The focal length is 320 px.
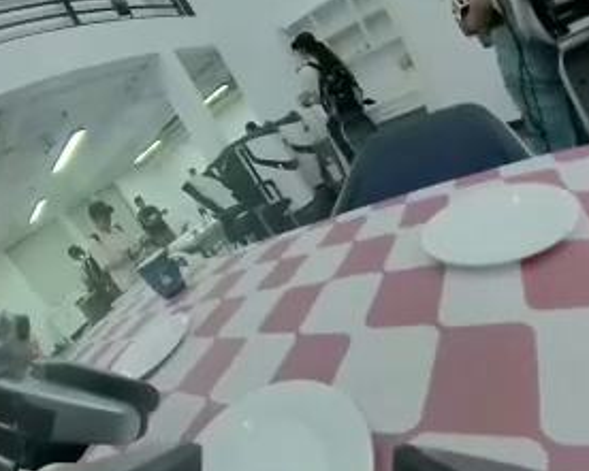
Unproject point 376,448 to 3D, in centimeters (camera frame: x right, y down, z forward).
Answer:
(4.7, 11.9, 15.4)

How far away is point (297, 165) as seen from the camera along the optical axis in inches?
120.64

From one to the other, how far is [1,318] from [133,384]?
116mm

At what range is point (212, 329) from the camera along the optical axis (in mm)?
410

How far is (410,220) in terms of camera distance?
405 mm

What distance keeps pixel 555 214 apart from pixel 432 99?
127.67 inches

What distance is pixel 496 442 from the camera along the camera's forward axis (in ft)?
0.403

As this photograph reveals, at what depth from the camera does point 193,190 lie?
99.50 inches

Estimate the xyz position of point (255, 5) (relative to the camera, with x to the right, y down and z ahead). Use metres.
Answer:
(-0.416, -2.515, 3.219)

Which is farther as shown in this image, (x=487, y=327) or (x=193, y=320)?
(x=193, y=320)

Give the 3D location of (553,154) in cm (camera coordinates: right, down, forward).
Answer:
(34.6, -12.1, 37.0)

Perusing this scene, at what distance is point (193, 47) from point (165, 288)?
12.135 feet

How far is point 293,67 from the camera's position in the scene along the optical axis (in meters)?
3.388

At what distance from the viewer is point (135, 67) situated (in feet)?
10.083

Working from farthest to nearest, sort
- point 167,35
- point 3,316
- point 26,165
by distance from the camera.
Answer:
1. point 26,165
2. point 167,35
3. point 3,316

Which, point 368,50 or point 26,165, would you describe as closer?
point 368,50

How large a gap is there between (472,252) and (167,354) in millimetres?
384

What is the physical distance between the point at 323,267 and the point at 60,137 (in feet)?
15.478

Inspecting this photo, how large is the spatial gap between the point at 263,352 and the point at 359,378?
0.120 meters

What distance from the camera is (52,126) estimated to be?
130.95 inches

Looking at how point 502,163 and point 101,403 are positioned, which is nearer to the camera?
point 101,403

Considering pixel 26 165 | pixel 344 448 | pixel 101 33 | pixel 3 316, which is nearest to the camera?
pixel 344 448

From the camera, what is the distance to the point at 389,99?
3.069m
